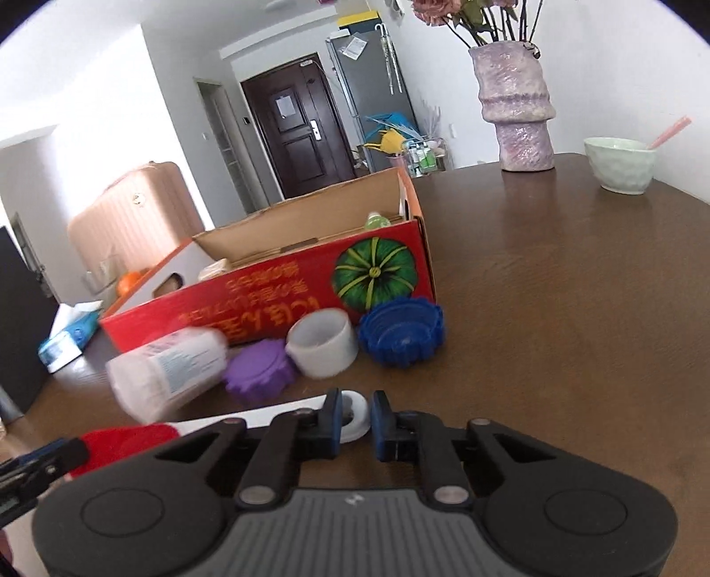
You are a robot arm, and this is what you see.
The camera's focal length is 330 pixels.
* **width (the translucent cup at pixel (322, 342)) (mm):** 44
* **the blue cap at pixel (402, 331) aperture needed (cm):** 5
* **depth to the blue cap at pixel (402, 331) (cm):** 20
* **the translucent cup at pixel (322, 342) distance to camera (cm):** 21
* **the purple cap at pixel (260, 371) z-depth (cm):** 21
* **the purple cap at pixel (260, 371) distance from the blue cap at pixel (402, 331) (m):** 0.10
